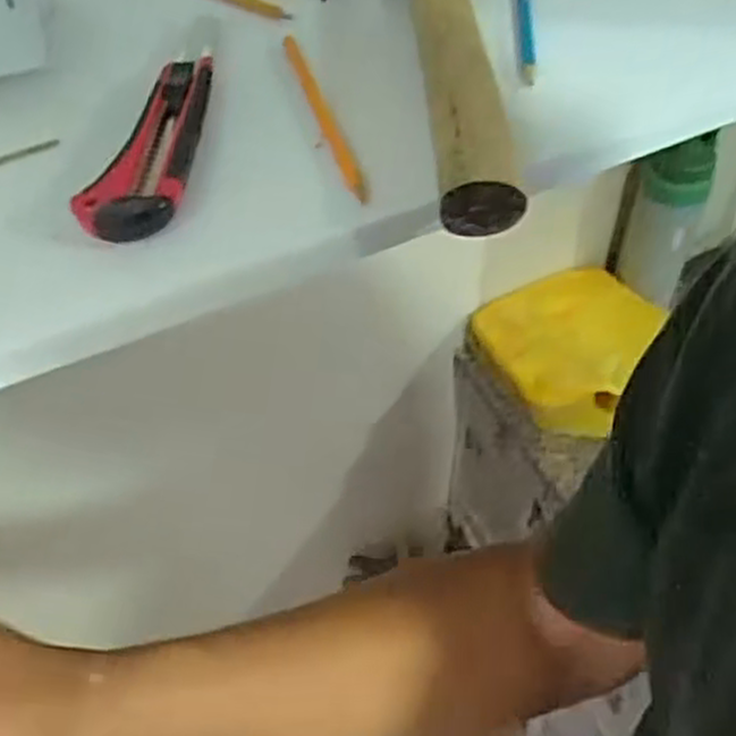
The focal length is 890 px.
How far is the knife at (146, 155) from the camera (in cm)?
43.4
